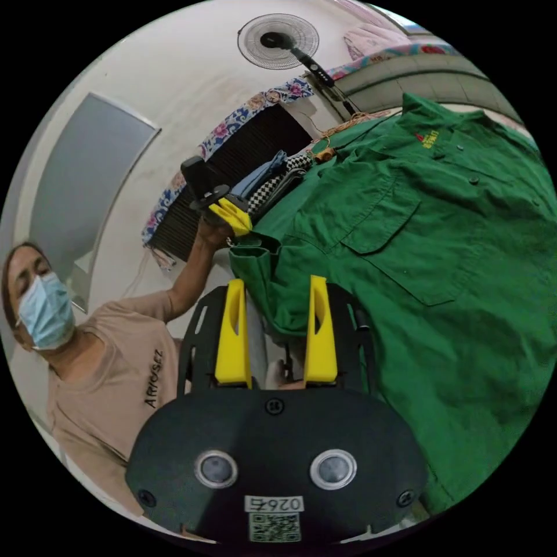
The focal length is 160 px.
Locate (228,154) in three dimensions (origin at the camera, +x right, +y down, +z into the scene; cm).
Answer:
(-49.7, -123.6, 126.6)

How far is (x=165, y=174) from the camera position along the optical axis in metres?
1.21

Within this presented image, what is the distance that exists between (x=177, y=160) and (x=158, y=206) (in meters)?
0.52

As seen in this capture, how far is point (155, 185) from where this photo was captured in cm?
122.0

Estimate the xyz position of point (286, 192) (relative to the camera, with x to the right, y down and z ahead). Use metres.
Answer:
(0.044, -0.566, 0.946)

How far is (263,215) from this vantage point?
39.26 inches

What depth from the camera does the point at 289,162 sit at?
86.4 cm

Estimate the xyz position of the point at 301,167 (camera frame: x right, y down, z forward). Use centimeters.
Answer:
(14.6, -73.3, 90.2)

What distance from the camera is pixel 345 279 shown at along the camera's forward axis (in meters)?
0.31

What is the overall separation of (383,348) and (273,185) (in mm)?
996

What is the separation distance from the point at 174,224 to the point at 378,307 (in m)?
1.83

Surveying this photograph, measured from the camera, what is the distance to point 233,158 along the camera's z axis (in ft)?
4.27

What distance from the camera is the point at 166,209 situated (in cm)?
132.4

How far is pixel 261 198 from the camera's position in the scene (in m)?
0.92

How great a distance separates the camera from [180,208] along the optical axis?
4.483ft
